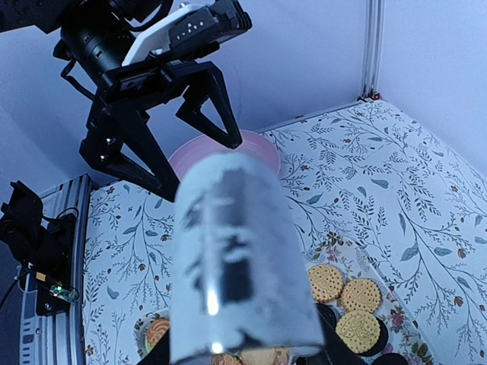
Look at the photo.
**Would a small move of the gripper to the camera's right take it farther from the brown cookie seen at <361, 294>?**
No.

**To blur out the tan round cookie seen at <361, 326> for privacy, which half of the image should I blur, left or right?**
Right.

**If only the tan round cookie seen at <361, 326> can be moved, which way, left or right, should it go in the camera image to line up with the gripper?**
Left.

